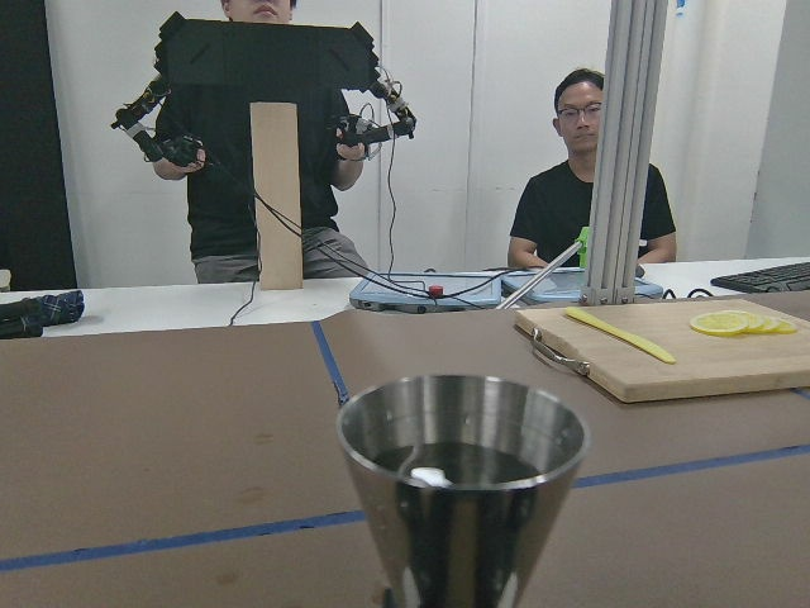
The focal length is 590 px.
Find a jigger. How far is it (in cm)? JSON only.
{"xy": [462, 461], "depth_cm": 13.7}
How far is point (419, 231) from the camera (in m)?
2.729
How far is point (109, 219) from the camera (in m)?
2.338
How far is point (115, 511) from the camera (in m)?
0.350
